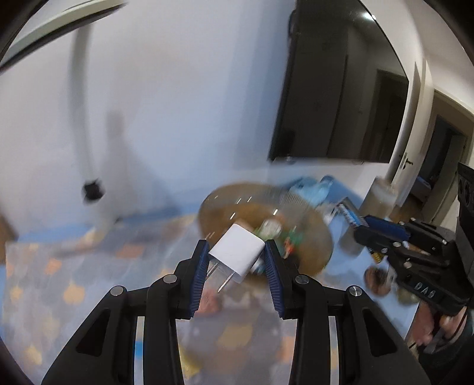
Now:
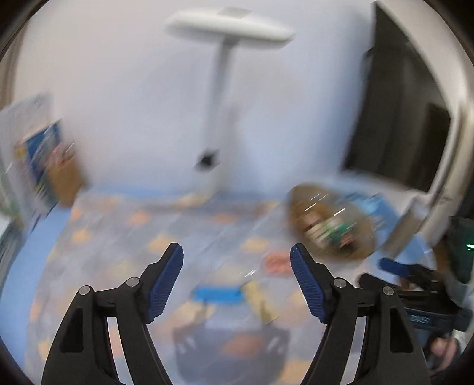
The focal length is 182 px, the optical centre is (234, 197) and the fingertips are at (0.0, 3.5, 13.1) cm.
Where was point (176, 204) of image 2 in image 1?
[79, 244]
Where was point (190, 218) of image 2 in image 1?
[94, 259]
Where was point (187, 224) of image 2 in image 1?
[92, 267]
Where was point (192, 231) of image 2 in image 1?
[97, 274]
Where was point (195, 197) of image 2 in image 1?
[96, 233]
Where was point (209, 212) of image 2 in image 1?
[111, 248]
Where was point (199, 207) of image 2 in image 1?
[100, 244]
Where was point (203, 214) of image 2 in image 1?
[106, 252]
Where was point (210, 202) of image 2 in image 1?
[110, 235]
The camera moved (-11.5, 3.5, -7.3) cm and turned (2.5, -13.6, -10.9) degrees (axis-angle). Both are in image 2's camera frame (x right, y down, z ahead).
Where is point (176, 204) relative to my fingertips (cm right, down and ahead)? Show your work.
Same point in image 1: (79, 244)
Lens distortion: too large to triangulate
Depth ≈ 36.8 cm
Right of the camera ≈ -12.3 cm
Down from the camera ≈ 1.4 cm
From the fingertips = (right, down, depth) - fingertips = (-12.3, 1.4, 36.8) - (0.0, 3.5, 13.1) = (-12.3, -2.1, 23.7) cm
Between the fingers? no
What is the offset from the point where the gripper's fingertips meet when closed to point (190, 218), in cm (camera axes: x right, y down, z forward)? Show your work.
Same point in image 1: (94, 259)
Lens distortion: too large to triangulate
Depth ≈ 36.4 cm
Right of the camera ≈ -9.1 cm
Down from the camera ≈ 4.2 cm
From the fingertips = (right, down, depth) - fingertips = (-9.1, 4.2, 36.4) - (0.0, 3.5, 13.1) = (-9.1, 0.7, 23.3) cm
Between the fingers? no
